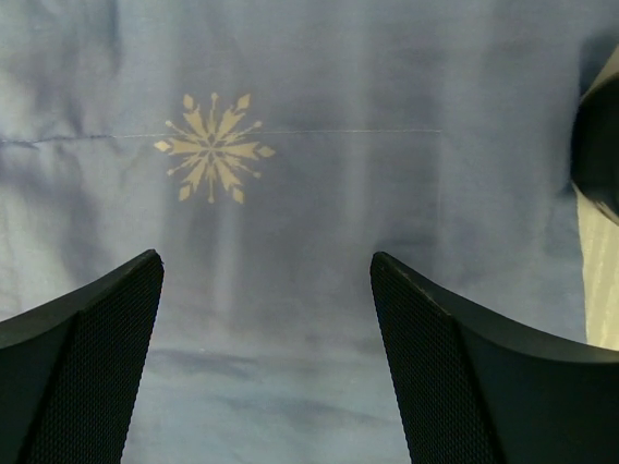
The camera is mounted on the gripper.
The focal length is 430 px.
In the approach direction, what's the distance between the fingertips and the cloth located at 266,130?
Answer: approximately 0.032 metres
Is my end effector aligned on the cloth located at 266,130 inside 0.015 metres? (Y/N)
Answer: N
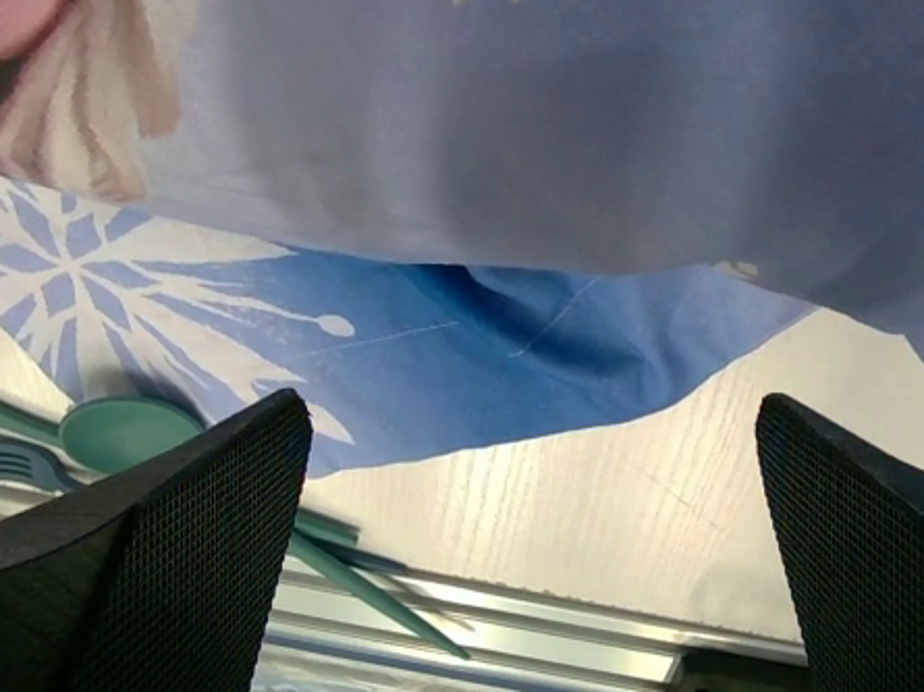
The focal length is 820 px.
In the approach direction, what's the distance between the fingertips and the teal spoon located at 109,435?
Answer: approximately 0.055 metres
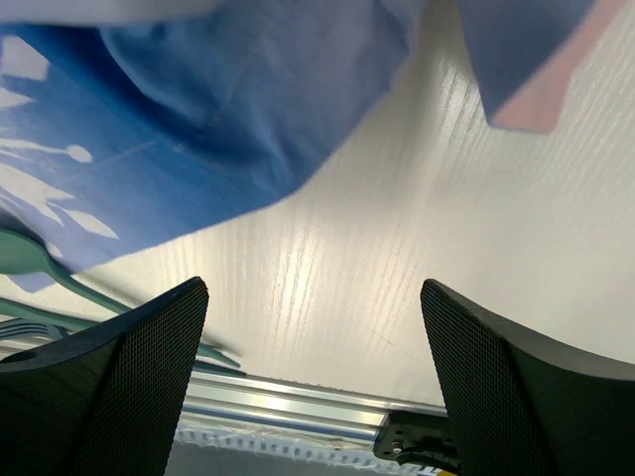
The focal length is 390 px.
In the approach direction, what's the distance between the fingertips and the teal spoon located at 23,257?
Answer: approximately 0.051 metres
